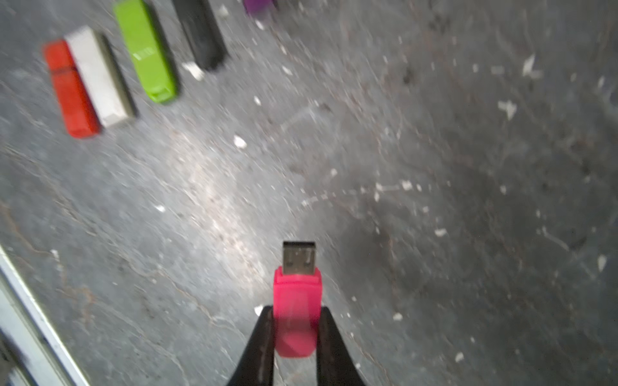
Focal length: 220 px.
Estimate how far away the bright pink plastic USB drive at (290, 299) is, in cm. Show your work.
Real size ≈ 1.9 cm
Edge pixels: (273, 299), (321, 300)
Size in pixels = √((321 - 273)² + (300 - 299)²) = 48 px
Distance = focal length · real size / size in pixels = 220 · 1.9 / 48 = 8.7 cm
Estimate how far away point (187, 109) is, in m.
0.146
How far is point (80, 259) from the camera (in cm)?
16.2
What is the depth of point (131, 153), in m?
0.151
